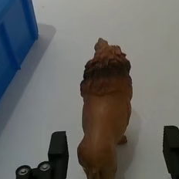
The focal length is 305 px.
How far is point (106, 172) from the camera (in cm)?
17.1
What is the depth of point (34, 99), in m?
0.260
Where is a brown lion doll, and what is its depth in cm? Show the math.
Position in the image: (104, 101)
Opposite edges: (81, 121), (128, 123)
Size in the image = √((128 − 81)² + (123 − 121)²) = 47 px
Actual size ≈ 2.9 cm
Distance from the camera = focal length × actual size / size in the image = 305 × 2.9 / 47 = 18.8 cm
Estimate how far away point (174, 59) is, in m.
0.290
